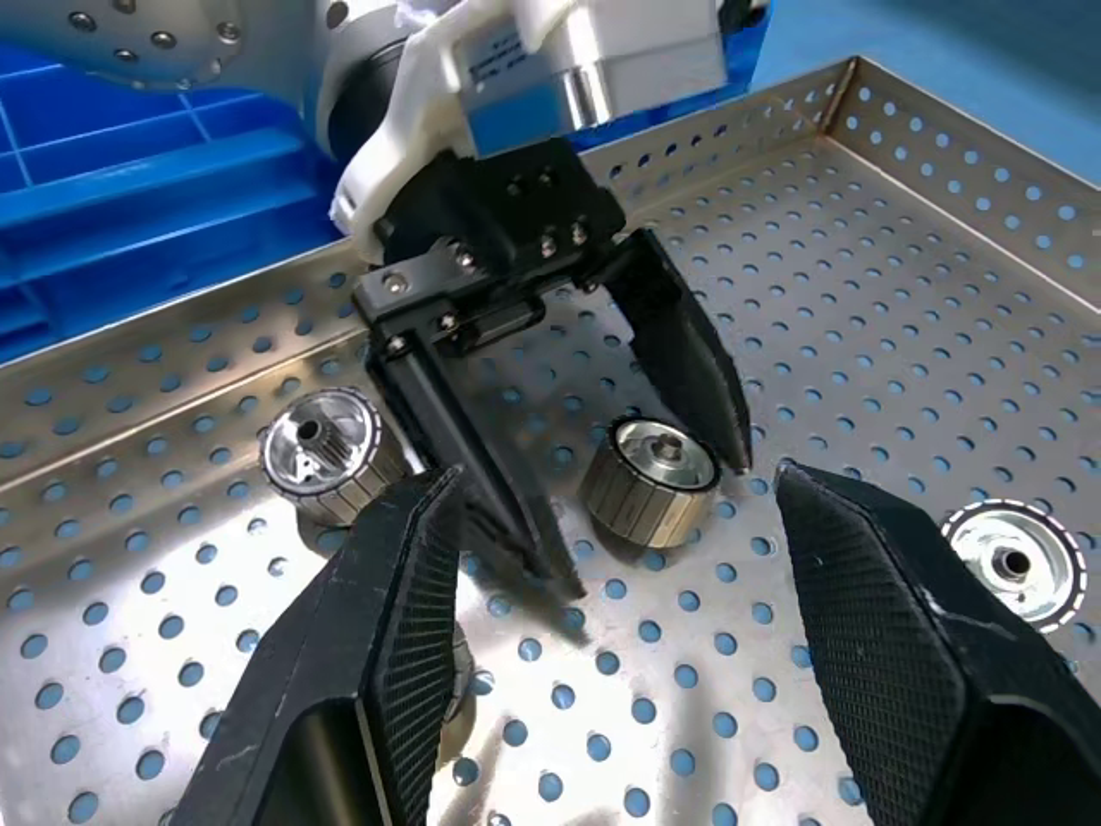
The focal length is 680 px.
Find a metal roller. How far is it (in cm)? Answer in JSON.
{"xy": [651, 480], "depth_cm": 17.5}
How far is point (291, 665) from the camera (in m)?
0.063
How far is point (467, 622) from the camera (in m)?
0.184
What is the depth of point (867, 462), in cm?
22.4
